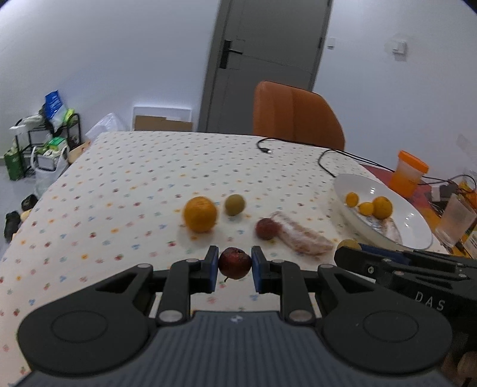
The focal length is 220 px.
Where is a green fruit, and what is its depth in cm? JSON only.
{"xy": [235, 202], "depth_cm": 27.0}
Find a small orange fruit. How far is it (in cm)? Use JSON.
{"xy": [366, 207], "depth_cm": 32.1}
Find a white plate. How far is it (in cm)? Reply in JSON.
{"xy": [411, 233], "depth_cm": 29.8}
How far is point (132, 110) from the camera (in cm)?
147.3
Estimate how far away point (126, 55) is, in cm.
121.9
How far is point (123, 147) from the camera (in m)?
0.387
